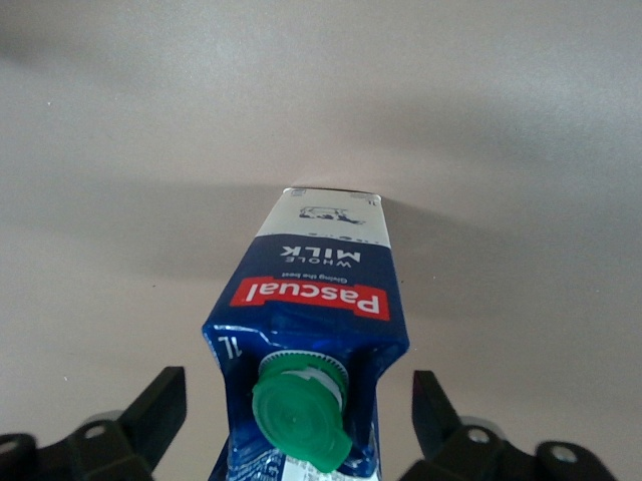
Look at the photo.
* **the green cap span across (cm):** 2.7
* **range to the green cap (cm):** 11.4
